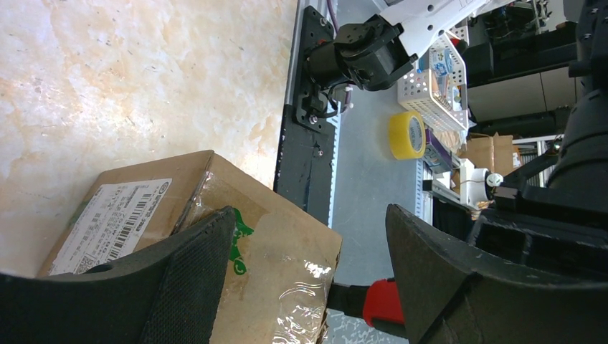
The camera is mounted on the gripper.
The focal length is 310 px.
Question: How big is the gap between the gripper tips and the box @ [148, 198]?
Answer: 9.0 cm

Question: Give the depth of the white barcode label @ [117, 214] relative to the camera.
Answer: 18.6 cm

Question: sideways offset the white barcode label @ [117, 214] vs gripper
Answer: left by 11.6 cm

